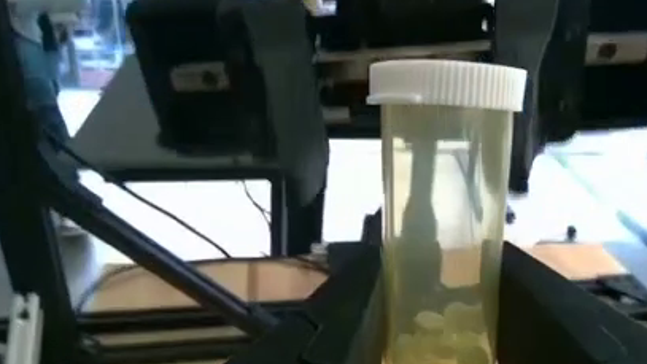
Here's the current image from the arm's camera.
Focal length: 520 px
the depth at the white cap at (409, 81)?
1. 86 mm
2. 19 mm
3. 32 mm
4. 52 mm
1.
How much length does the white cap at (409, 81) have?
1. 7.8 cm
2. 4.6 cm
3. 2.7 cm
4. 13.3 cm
3.
